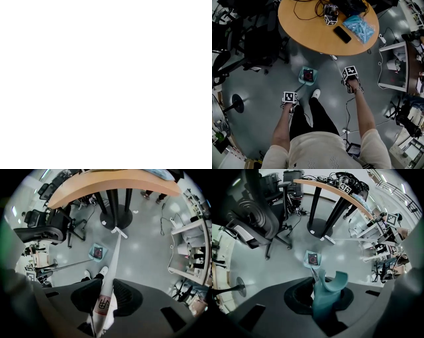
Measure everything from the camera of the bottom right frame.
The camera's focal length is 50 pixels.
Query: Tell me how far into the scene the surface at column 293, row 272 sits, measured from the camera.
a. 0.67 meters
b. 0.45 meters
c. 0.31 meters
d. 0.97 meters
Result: a
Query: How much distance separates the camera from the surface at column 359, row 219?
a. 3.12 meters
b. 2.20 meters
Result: b
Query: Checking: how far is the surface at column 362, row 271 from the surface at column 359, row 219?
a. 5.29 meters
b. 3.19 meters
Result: b
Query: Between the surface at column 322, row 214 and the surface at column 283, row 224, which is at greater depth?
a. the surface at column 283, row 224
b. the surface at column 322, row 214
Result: b
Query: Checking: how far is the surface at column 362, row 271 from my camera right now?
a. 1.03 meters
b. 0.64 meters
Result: a
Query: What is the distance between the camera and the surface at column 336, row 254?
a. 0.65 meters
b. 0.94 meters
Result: b
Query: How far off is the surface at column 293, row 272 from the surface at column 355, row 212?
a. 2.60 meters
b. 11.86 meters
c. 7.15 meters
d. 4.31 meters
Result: d
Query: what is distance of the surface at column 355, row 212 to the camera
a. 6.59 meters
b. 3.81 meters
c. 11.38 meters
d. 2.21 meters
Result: d
